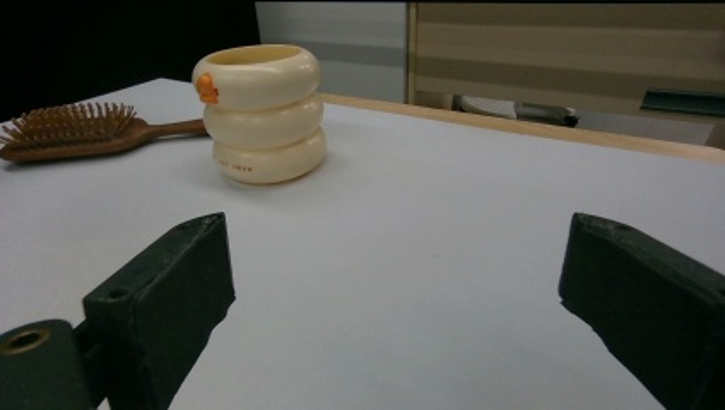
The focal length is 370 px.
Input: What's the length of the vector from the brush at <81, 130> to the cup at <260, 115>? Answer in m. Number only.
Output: 0.234
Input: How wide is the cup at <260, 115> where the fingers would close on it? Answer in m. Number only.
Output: 0.100
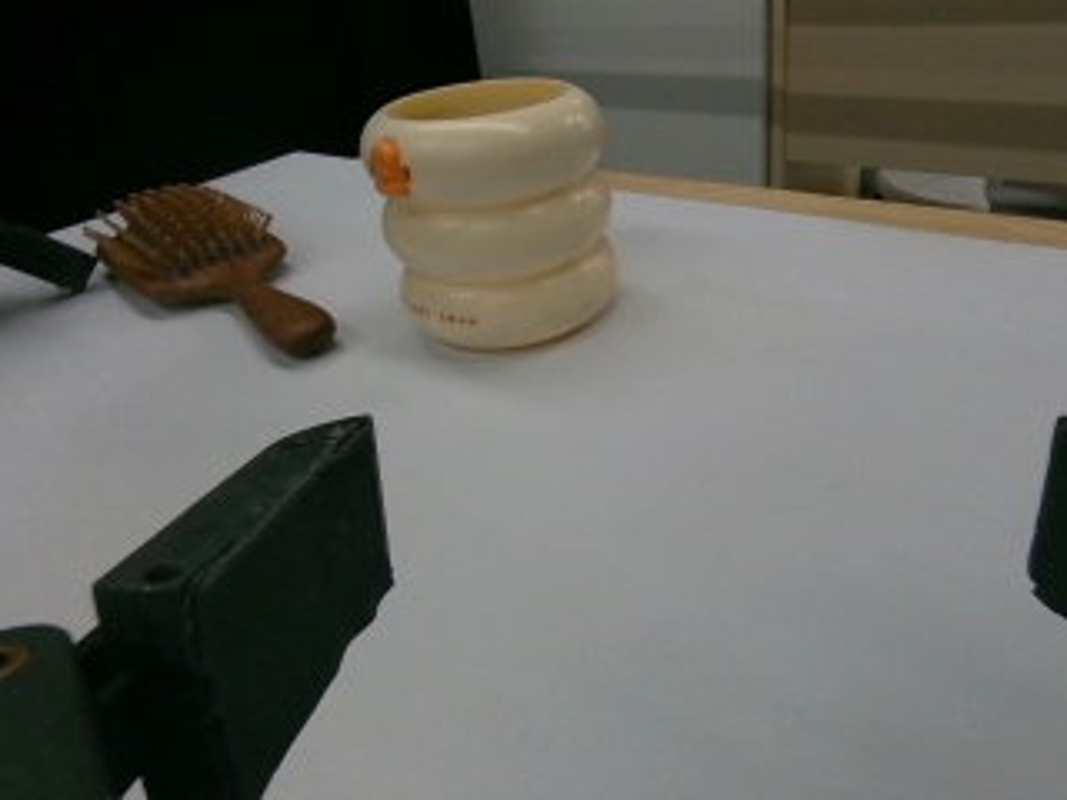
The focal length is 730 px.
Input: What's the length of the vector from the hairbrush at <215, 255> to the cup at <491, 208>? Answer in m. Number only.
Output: 0.207
